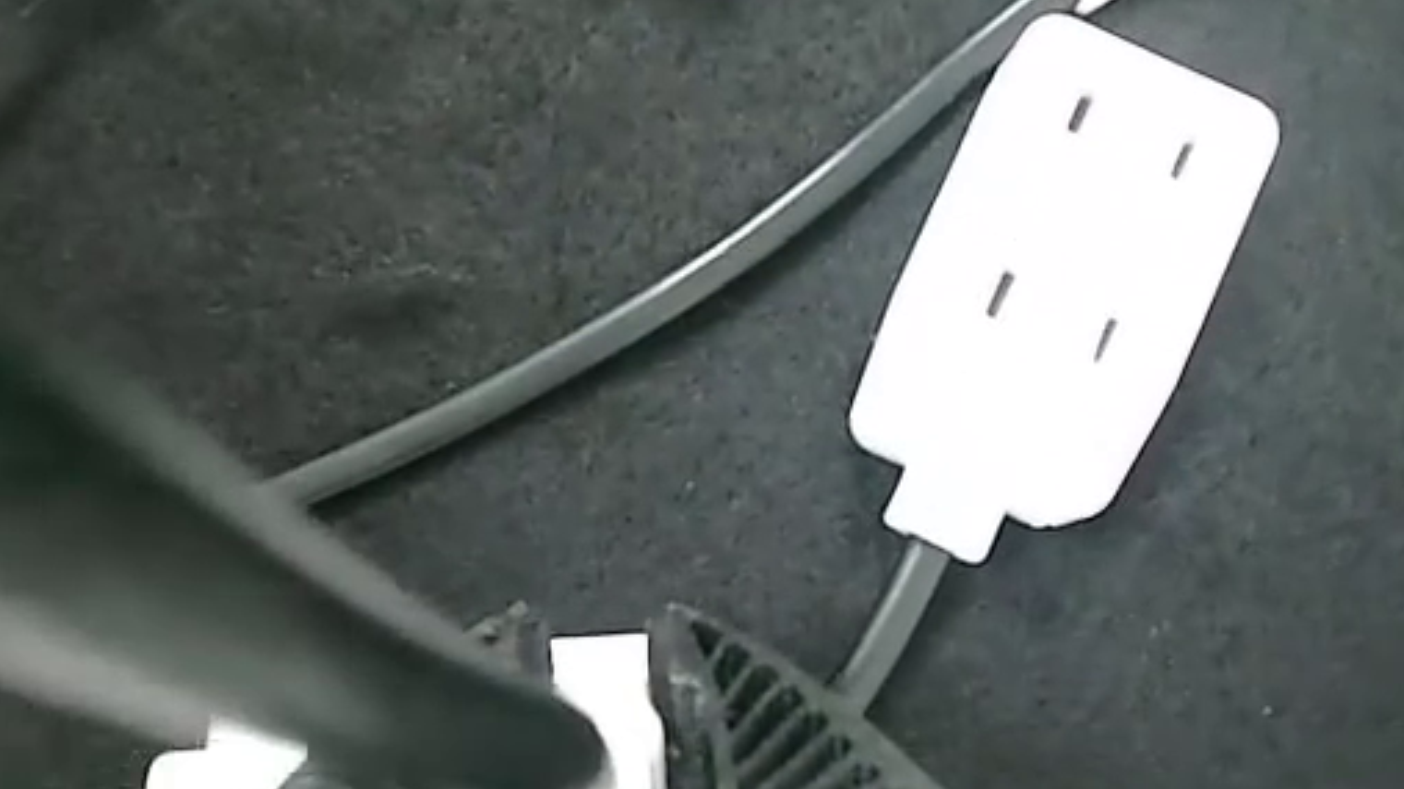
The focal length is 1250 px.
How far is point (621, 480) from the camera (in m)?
0.145
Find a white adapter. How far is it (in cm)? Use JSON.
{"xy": [1084, 228], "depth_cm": 12.9}
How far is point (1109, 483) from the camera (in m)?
0.134
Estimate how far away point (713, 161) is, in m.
0.149
